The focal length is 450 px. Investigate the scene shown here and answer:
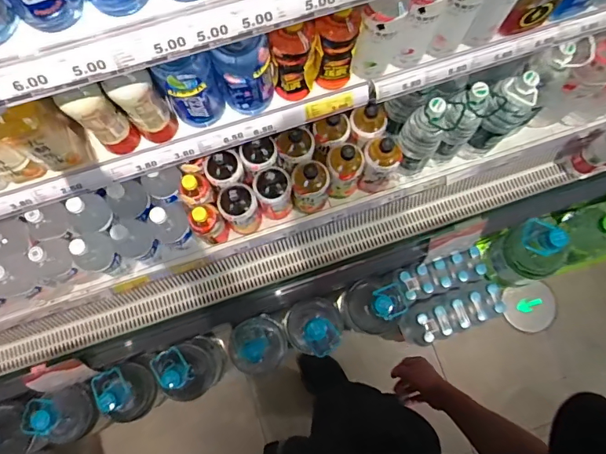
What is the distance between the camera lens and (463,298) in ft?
4.246

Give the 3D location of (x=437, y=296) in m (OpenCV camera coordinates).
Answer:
(0.418, 0.217, 1.398)

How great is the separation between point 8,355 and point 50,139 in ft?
2.817

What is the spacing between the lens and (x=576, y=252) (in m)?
1.454

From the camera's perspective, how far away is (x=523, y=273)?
1.305m

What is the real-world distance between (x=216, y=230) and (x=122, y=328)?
2.017 ft

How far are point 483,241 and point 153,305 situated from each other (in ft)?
3.587

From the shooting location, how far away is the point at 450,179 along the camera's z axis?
1.218 m

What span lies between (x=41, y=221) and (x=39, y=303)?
25.4cm

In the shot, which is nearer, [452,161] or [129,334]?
[452,161]

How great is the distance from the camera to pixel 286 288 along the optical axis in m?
1.553

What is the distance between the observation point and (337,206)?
117.5 centimetres

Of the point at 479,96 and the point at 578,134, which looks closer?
the point at 479,96

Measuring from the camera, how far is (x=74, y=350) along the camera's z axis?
52.68 inches

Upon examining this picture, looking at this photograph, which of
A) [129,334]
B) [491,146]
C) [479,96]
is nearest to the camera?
[479,96]

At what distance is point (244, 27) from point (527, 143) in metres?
0.998

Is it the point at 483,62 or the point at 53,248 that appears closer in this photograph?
the point at 483,62

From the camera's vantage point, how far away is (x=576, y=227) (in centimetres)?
130.2

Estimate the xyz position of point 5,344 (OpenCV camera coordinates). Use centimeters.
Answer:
(-80.4, 31.9, 121.9)

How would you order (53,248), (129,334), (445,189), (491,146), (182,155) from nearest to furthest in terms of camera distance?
(182,155), (53,248), (491,146), (445,189), (129,334)

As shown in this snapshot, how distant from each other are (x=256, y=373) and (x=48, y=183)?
1004 mm

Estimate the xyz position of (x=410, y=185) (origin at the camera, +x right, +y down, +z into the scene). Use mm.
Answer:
(291, -113, 1221)

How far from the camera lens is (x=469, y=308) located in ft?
4.255
